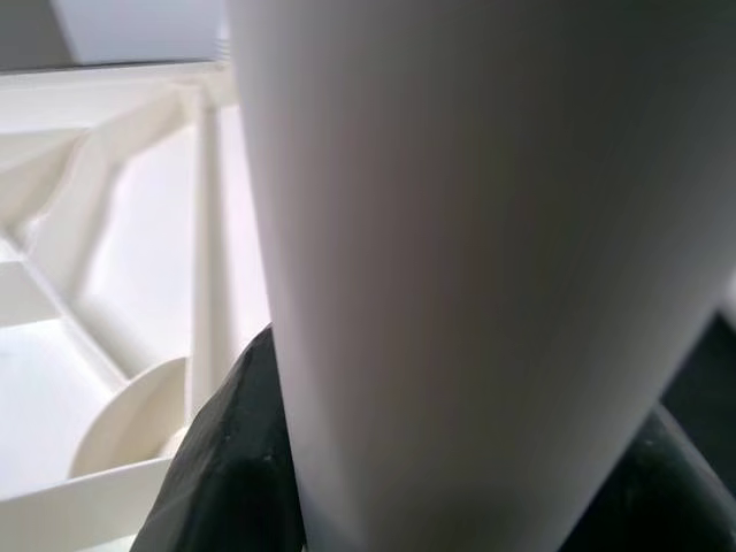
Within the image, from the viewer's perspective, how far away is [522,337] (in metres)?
0.054

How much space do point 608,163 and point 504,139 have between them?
0.011m

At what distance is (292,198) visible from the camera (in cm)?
5.6

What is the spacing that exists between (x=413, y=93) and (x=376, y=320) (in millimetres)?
25

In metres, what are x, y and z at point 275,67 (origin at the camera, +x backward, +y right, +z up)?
(-0.052, -0.011, 0.023)

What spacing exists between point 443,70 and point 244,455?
50 millimetres

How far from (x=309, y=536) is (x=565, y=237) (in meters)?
0.052

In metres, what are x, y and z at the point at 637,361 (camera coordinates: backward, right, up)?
(-0.060, 0.034, -0.012)

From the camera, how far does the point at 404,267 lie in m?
0.051

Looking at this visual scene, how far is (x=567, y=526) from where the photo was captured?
6.3cm

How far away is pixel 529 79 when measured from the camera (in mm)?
41

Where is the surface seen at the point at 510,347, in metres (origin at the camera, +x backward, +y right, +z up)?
(-0.054, 0.016, -0.009)

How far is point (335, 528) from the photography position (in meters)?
0.062

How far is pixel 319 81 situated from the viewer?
4.8 cm

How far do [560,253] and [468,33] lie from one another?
24mm

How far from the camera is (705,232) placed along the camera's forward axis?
0.053m

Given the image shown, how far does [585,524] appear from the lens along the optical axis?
62 mm
